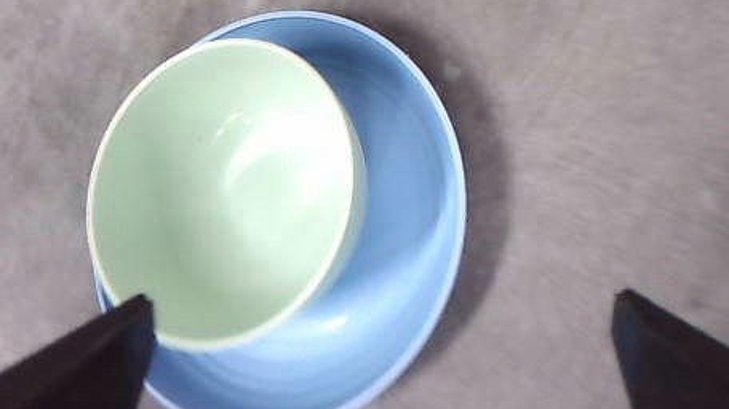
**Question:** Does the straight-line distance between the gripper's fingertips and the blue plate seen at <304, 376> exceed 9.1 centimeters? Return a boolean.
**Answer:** True

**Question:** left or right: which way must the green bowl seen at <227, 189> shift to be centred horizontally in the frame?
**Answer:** right

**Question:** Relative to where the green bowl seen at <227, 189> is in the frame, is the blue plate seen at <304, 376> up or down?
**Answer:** down

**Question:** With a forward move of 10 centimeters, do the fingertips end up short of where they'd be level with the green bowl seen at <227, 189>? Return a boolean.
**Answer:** True

